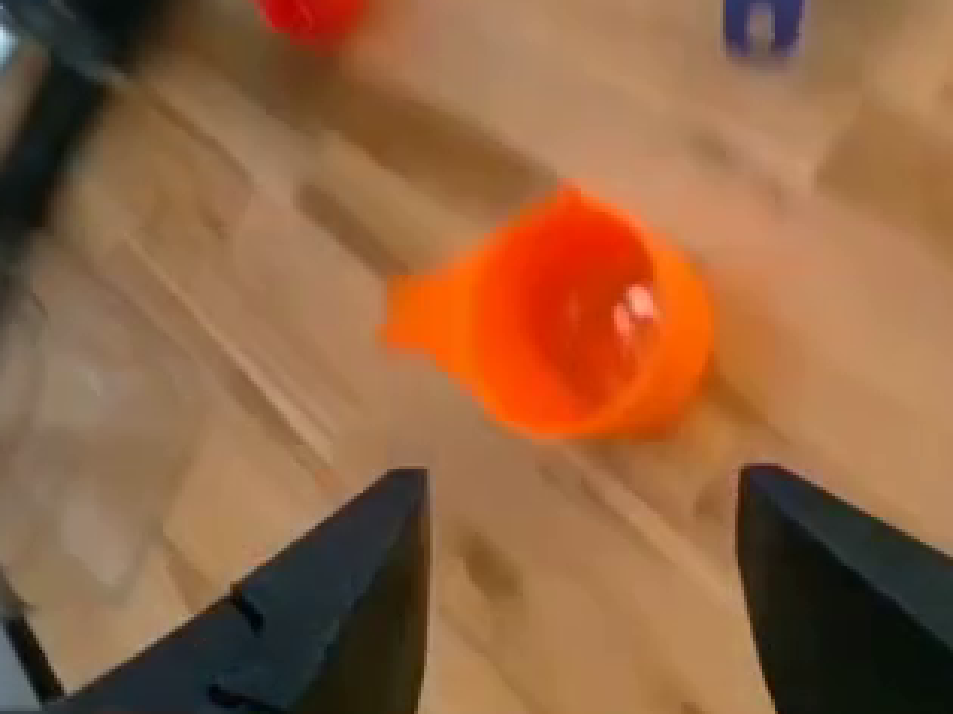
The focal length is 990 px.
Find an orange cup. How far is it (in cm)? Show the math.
Pixel: (573, 322)
Edges: (476, 249), (685, 409)
Size in pixels = sqrt((685 - 476)^2 + (409 - 249)^2) = 263 px
Physical size: about 9.7 cm
Distance from the camera = focal length * physical size / size in pixels = 990 * 9.7 / 263 = 36.5 cm
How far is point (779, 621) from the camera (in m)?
0.094
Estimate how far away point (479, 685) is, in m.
0.403
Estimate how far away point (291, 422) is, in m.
0.497
